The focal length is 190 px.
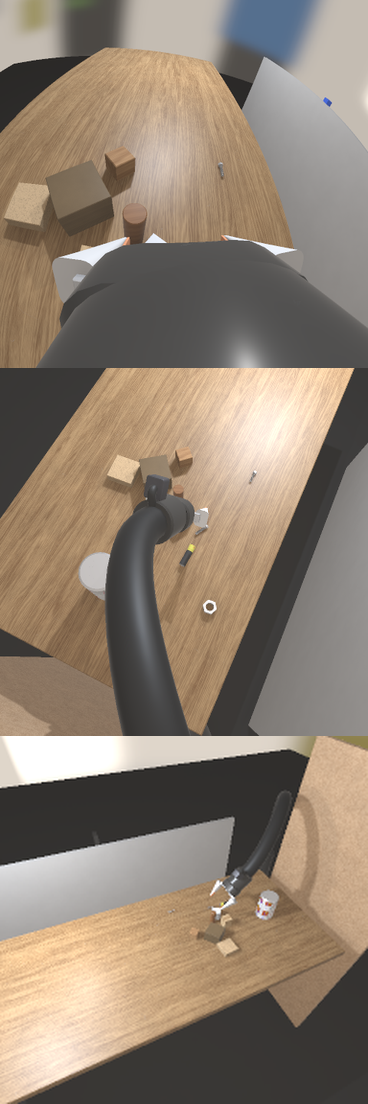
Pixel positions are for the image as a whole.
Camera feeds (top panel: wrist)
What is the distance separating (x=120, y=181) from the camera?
0.842 feet

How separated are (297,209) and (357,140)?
12.78 inches

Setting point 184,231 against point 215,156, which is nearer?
point 184,231

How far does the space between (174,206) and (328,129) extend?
1.873 ft

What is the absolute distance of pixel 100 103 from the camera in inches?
14.74

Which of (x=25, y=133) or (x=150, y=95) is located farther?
(x=150, y=95)

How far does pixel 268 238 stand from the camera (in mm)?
257

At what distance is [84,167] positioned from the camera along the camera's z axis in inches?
7.87

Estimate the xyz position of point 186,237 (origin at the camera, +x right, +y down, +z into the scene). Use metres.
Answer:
(0.003, 0.067, 0.229)

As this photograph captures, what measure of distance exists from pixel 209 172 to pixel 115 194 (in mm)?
155

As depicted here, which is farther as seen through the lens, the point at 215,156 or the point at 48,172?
the point at 215,156

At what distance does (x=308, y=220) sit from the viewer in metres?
0.525

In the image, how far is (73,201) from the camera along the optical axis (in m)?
0.170

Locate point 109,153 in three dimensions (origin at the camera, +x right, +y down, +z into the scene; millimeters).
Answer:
(-104, -44, 243)

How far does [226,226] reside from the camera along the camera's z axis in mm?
253

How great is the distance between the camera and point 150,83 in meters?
0.497

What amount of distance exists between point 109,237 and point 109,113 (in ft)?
0.892
